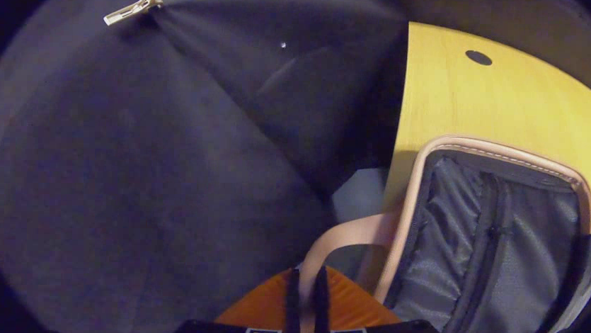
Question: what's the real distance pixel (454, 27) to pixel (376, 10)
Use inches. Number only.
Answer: 7

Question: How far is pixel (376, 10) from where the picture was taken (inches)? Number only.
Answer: 14

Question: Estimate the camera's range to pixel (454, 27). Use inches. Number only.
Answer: 13

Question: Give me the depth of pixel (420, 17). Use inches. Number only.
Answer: 14

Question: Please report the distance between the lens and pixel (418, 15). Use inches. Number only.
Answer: 13

